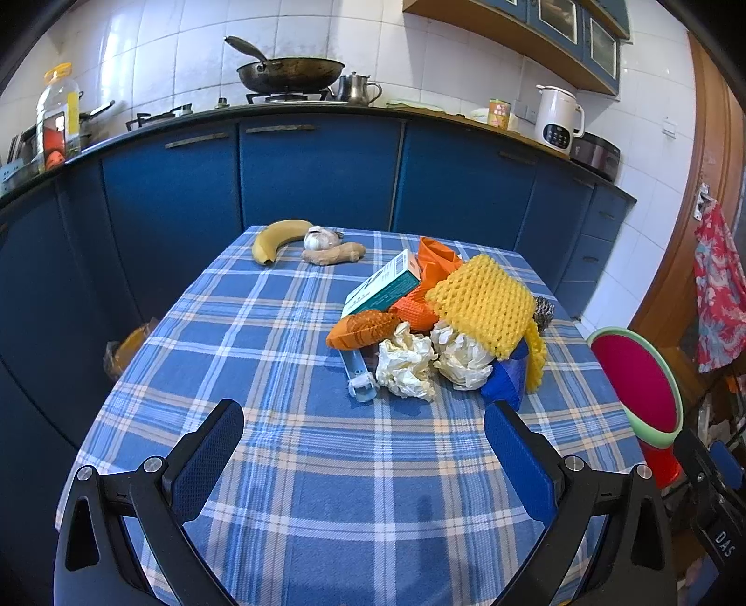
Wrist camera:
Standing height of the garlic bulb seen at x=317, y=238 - 3cm.
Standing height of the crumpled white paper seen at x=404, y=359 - 5cm.
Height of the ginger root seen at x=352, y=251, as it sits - 2cm.
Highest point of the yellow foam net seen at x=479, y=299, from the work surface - 9cm.
